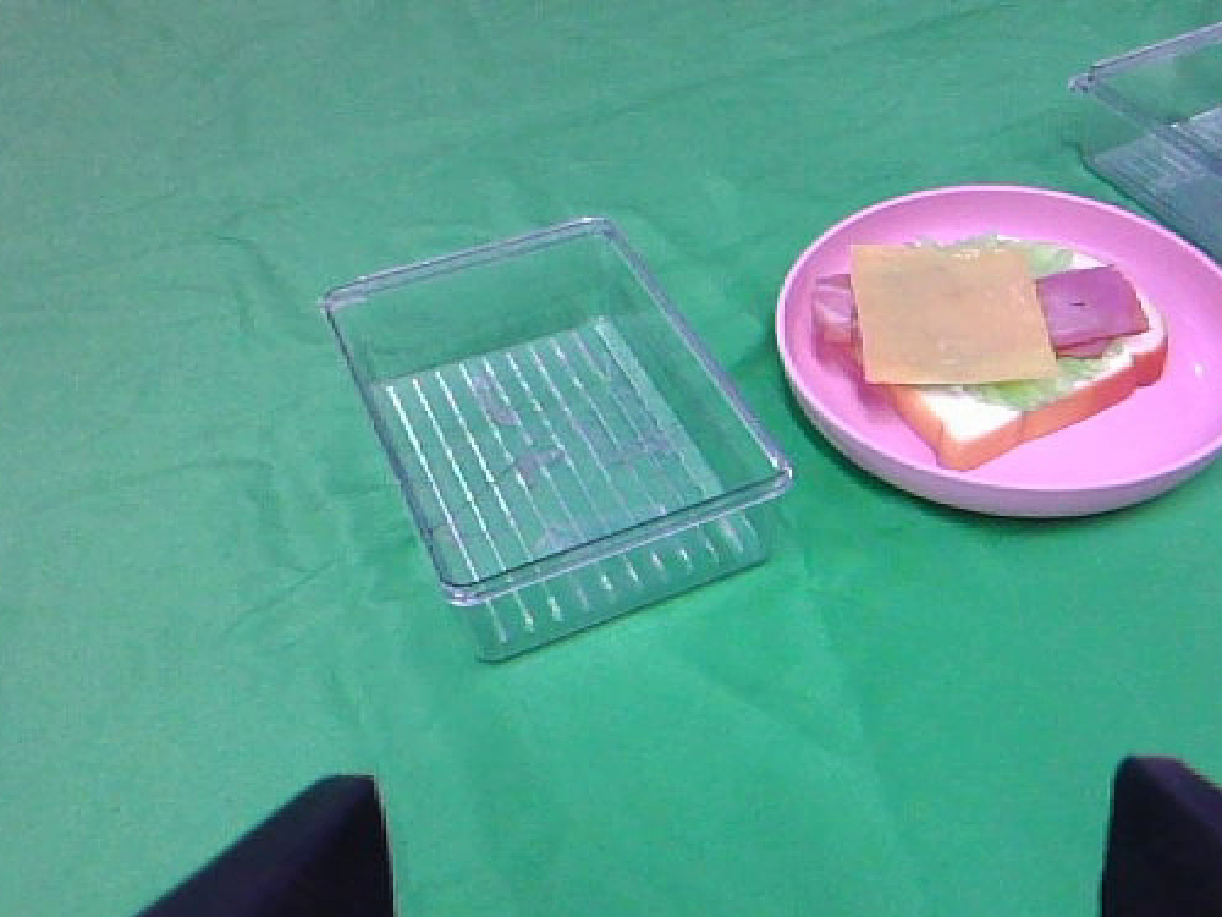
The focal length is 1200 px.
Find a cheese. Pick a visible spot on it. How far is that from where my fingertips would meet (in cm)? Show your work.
Where the fingertips would meet: at (739, 850), depth ~ 12.1 cm
Cheese: at (949, 316), depth ~ 52.7 cm
Forward = object depth - fingertip depth = 52.7 - 12.1 = 40.6 cm
Right of the fingertips ~ 9.1 cm
Down from the fingertips ~ -12.6 cm
Total distance = sqrt(forward**2 + right**2 + down**2) = sqrt(40.6**2 + 9.1**2 + (-12.6)**2) = 43.5 cm
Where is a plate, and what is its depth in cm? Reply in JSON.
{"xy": [1145, 446], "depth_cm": 51.4}
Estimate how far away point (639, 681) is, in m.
0.439
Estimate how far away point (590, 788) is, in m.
0.410
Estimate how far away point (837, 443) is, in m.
0.501
